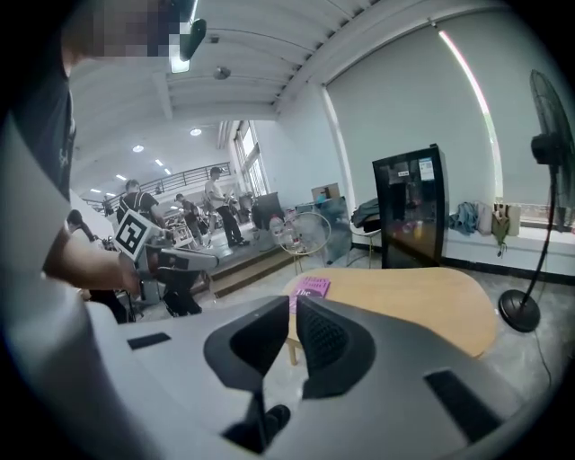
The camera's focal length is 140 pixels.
Question: If I'm looking through this camera, how far away is pixel (331, 224)? Answer in a sentence.
Answer: From where the picture was taken, pixel (331, 224) is about 5 ft away.

Question: Compute the depth of pixel (416, 224) in camera coordinates. Answer in a sentence.
Answer: Along the camera's viewing axis, pixel (416, 224) is 2 ft out.

Question: dist pixel (325, 143) to pixel (404, 242)? Answer in a sentence.
Answer: Going straight from pixel (325, 143) to pixel (404, 242) covers 6 ft.

Question: Is pixel (310, 180) less than 13 ft from the camera?
Answer: yes

Question: Pixel (404, 242) vs pixel (255, 276), which is nearer the lens? Answer in a sentence.
Answer: Measured from the camera, the closer of pixel (404, 242) and pixel (255, 276) is pixel (404, 242).

